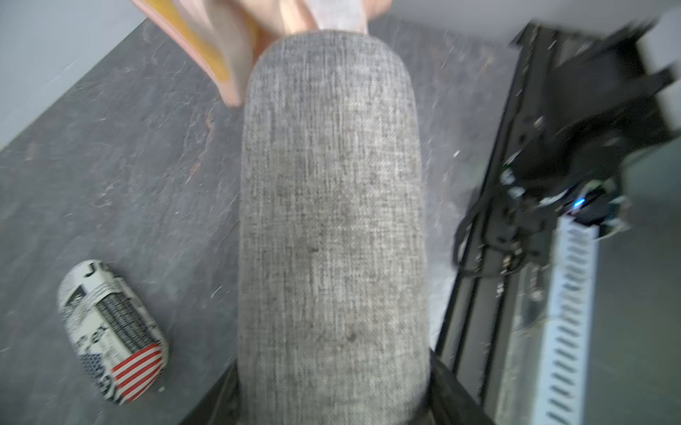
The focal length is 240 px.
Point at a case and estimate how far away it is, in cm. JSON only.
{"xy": [332, 220], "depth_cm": 6.9}
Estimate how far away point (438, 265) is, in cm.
28.3
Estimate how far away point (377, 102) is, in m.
0.07
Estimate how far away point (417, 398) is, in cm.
7.2
